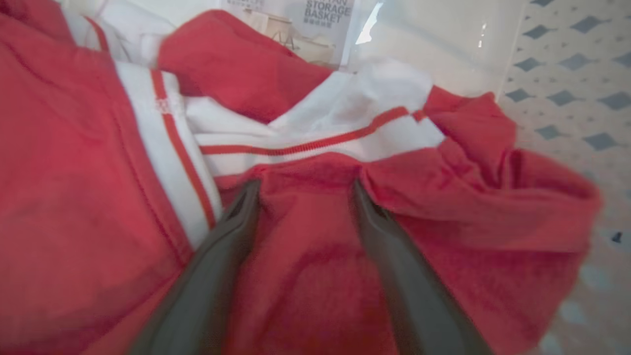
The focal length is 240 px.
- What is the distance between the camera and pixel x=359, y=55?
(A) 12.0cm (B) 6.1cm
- (A) 12.0cm
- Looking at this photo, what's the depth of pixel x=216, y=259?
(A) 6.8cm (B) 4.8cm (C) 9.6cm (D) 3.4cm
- (A) 6.8cm
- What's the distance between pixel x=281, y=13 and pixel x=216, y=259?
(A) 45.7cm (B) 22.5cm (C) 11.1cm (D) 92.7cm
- (C) 11.1cm
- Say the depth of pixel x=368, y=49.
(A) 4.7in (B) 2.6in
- (A) 4.7in
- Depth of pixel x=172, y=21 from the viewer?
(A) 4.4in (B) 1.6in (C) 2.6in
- (A) 4.4in
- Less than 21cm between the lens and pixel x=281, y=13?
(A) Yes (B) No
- (A) Yes
